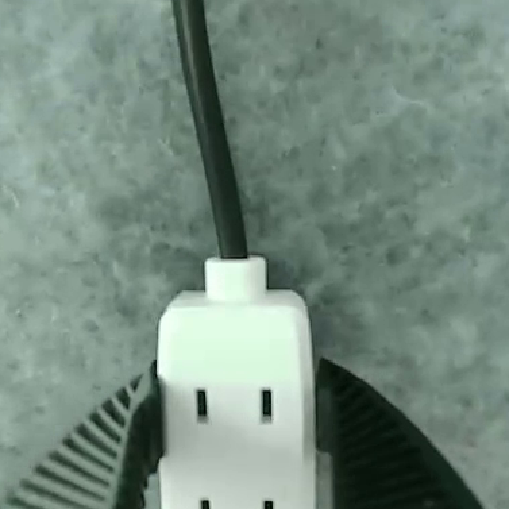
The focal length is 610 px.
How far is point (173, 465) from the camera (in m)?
0.114
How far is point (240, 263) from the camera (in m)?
0.109
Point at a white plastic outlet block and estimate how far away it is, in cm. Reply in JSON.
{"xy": [234, 416], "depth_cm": 10.8}
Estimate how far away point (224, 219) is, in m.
0.106
